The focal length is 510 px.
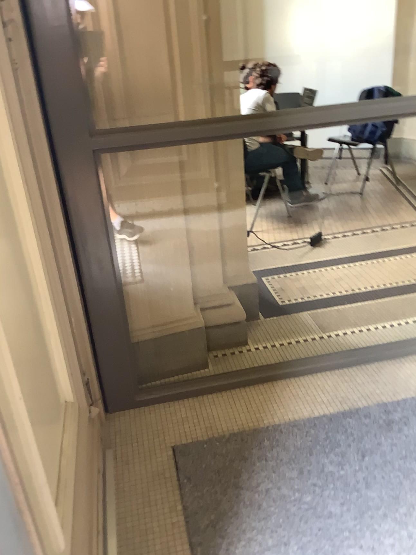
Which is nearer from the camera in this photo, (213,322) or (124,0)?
(124,0)

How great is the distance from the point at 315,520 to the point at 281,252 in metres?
2.21

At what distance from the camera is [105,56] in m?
1.85

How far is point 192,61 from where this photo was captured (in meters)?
2.14

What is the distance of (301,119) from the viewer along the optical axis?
184cm

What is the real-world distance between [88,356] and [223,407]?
624mm

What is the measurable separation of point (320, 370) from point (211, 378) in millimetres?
508

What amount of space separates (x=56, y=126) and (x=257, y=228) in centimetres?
250

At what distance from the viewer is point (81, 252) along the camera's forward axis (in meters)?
1.91

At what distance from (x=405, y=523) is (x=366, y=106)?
1.48m

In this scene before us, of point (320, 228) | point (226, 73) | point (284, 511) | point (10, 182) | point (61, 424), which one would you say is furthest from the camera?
point (320, 228)

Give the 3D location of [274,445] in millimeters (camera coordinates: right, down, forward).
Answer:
(258, 652, 1988)

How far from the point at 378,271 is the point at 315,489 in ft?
6.04

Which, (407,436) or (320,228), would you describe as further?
(320,228)

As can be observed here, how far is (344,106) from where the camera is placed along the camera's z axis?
1925mm

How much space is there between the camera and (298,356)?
8.06 feet

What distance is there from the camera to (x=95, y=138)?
1.76 meters

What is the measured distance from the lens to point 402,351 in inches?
96.3

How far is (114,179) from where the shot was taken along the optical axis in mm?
2023

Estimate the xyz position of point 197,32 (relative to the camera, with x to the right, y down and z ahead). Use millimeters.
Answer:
(-45, -1019, 2122)

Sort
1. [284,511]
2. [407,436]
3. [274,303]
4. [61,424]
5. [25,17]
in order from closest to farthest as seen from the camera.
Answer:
[61,424], [25,17], [284,511], [407,436], [274,303]

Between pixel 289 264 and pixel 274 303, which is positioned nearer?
pixel 274 303

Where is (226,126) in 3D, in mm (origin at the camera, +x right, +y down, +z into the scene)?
(67, -552, 1870)
